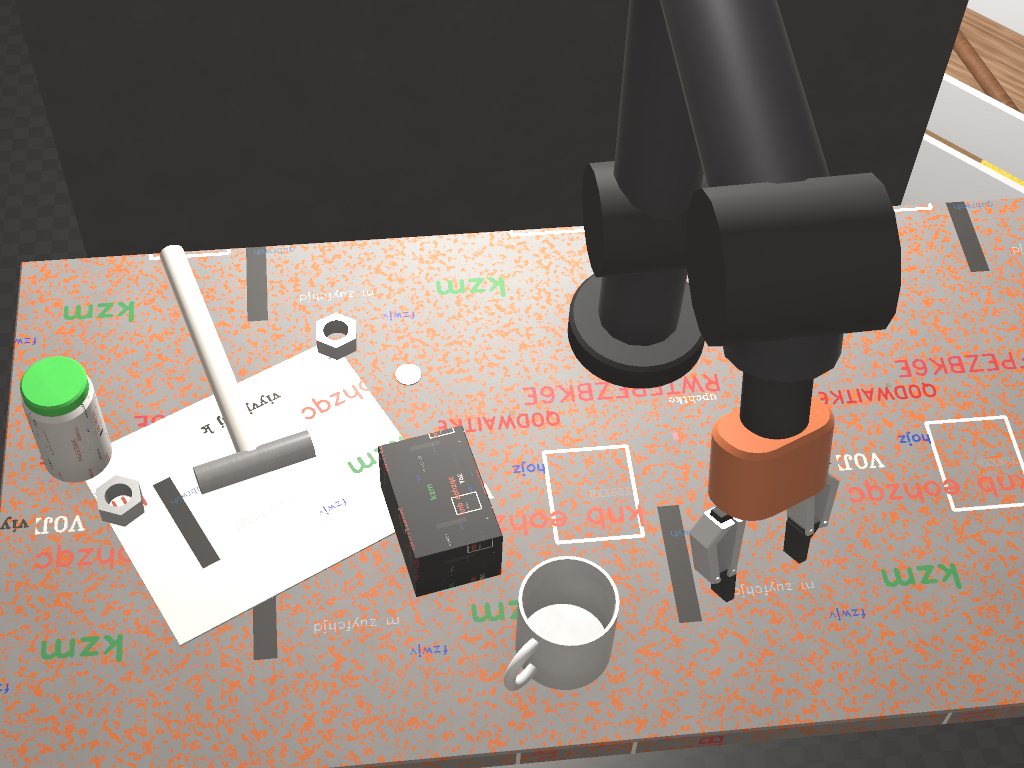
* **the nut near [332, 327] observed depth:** 5.2 feet
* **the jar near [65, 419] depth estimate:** 4.6 feet
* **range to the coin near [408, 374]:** 5.1 feet
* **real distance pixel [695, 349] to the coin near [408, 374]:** 0.9 feet
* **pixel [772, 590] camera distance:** 4.7 feet
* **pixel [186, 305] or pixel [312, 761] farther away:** pixel [186, 305]
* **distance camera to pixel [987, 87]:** 7.8 feet
